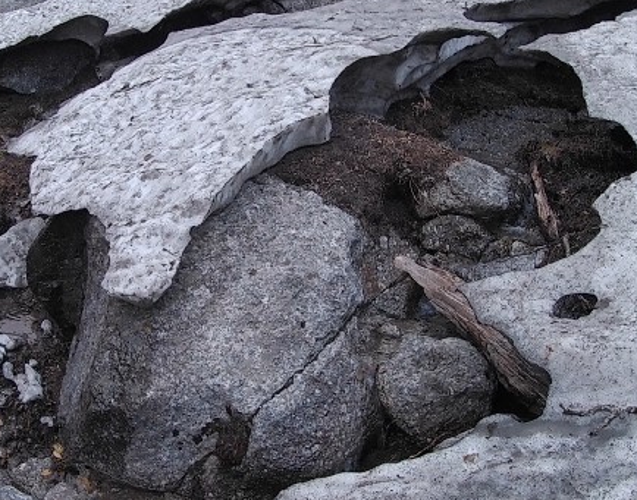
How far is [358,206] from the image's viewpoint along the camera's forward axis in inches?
255

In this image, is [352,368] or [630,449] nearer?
[630,449]

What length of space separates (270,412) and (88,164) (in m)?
2.80

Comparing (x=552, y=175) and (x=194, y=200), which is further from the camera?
(x=552, y=175)

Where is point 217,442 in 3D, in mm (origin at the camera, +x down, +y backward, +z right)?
(1102, -5277, -581)

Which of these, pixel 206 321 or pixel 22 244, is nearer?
pixel 206 321

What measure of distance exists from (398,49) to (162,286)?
128 inches

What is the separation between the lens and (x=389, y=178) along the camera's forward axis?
670 cm

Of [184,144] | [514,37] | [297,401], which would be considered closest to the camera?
[297,401]

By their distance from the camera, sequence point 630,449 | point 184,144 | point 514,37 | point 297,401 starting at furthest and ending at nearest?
point 514,37
point 184,144
point 297,401
point 630,449

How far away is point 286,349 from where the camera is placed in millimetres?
5434

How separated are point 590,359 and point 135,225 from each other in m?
2.94

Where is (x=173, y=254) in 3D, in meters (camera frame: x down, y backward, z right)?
(0.02, -5.61, -0.90)

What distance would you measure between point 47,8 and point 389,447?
22.4 feet

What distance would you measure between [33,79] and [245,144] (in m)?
4.21

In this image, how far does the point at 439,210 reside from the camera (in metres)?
6.57

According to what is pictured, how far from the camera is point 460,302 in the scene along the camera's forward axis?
5628 mm

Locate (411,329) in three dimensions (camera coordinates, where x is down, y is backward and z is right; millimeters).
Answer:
(505, -5877, 598)

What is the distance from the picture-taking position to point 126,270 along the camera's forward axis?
5582 mm

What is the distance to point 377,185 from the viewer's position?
6655 mm

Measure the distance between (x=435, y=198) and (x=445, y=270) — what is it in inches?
24.5

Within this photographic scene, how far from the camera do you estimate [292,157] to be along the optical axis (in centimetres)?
666

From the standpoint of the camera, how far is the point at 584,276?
5.45 meters
